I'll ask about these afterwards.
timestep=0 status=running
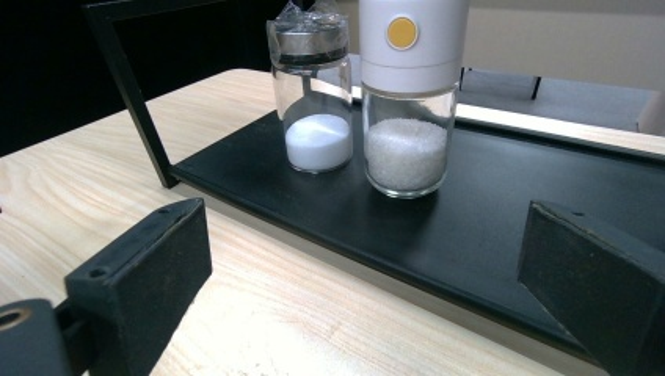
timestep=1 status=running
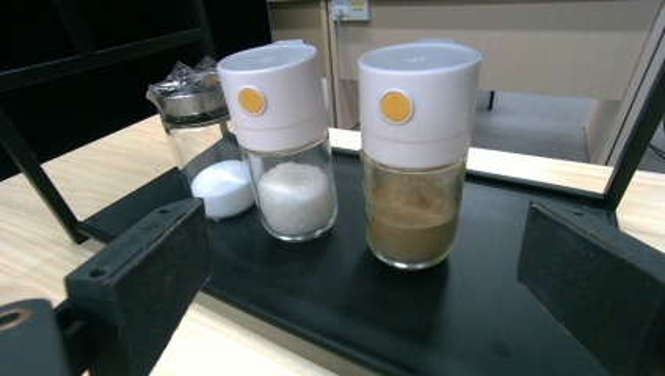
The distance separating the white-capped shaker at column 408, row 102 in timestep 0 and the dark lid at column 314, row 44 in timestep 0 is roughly 7 cm.
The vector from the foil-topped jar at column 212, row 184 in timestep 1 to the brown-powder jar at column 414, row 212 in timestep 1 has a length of 16 cm.
